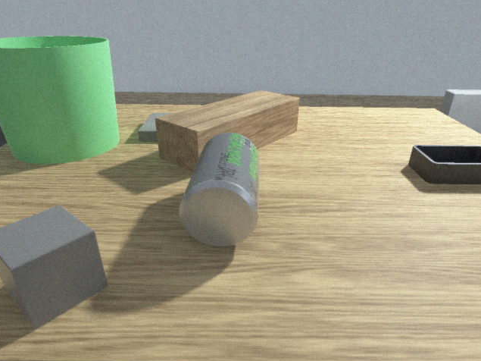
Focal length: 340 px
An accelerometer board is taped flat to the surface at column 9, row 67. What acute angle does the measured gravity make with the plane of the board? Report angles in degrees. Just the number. 3
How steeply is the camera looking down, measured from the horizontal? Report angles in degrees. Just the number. 27
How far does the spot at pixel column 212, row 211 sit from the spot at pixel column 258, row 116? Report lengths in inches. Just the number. 9.5
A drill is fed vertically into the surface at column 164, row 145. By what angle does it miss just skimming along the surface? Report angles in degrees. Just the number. 0
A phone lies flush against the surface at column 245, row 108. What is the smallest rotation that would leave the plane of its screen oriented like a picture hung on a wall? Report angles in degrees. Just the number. 90
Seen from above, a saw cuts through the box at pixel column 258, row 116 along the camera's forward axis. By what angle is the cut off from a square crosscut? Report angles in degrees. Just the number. 49
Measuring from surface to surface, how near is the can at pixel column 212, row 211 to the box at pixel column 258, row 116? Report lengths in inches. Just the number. 1.0
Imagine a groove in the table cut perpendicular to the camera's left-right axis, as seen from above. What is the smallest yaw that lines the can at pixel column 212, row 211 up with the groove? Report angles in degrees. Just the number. 3
